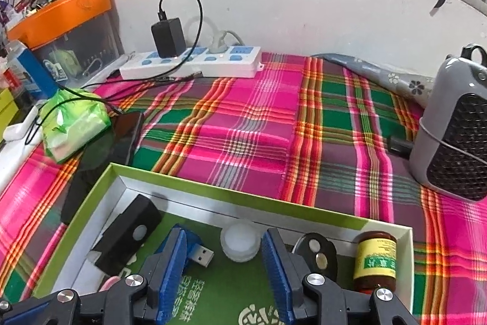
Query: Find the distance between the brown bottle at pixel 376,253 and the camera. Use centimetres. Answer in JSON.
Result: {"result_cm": 12.1}
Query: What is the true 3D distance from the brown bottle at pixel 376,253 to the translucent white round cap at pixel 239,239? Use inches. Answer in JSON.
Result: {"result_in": 3.6}
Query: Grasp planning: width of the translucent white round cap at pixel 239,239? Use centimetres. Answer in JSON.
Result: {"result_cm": 2.7}
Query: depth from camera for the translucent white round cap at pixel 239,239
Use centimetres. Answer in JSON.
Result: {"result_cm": 15.2}
